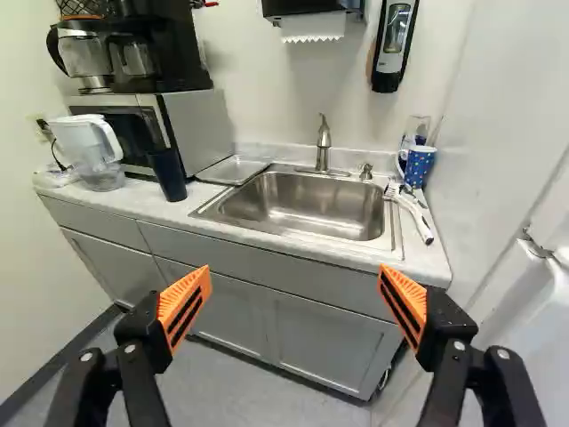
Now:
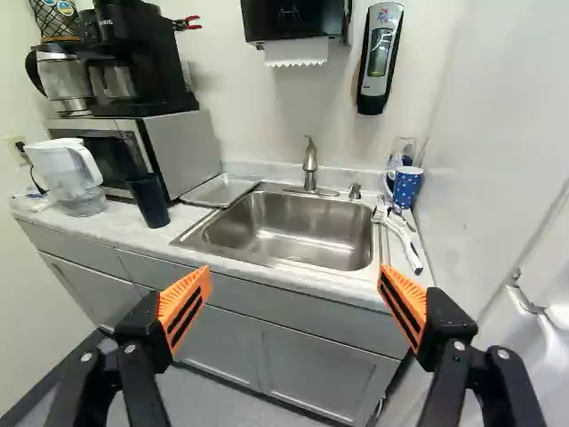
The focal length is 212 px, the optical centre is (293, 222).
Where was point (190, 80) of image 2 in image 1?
[205, 59]
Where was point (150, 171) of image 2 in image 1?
[168, 146]
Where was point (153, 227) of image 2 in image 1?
[171, 200]
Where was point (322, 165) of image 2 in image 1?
[333, 146]
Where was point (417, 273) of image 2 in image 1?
[428, 243]
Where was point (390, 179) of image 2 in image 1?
[402, 159]
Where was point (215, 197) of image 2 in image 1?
[229, 175]
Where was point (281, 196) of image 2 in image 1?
[293, 176]
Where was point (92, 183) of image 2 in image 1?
[112, 158]
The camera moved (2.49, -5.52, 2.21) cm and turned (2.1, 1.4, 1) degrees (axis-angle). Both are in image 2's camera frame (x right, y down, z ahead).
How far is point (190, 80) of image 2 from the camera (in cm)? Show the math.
Same point in image 1: (205, 59)
Lens distortion: small
Without the rotation = (205, 59) rotated by (-2.1, -1.4, -1) degrees = (199, 71)
Shift in x = 199 - 190 = 9 px, too small to triangulate
Depth by eye ≈ 91.3 cm
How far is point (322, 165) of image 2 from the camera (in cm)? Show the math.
Same point in image 1: (333, 146)
Lens distortion: small
Without the rotation = (333, 146) rotated by (-2.1, -1.4, -1) degrees = (326, 154)
Shift in y = 154 - 165 = -11 px
Pixels from centre = 154 - 222 = -68 px
Depth = (focal length * move down - pixels from centre * move ahead) / shift = (212 * (-5.52) - (-68) * 2.21) / (-11) = (-1170.24 - (-150.28)) / (-11) = -1019.96 / (-11) = 92.7 cm
